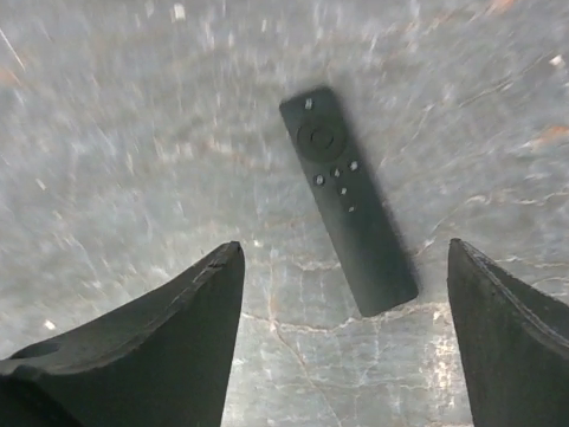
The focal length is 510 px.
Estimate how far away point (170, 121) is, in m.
0.355
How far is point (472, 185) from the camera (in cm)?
33.2
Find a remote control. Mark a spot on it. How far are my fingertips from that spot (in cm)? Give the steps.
Where the fingertips would meet: pixel (345, 253), depth ≈ 14.9 cm
Remote control: pixel (375, 263), depth ≈ 31.7 cm
Forward = object depth − fingertip depth = 31.7 − 14.9 = 16.8 cm
Right of the fingertips ≈ 1.7 cm
Down from the fingertips ≈ 2.6 cm
Total distance = √(forward² + right² + down²) = √(16.8² + 1.7² + 2.6²) = 17.1 cm
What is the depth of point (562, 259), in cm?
31.9
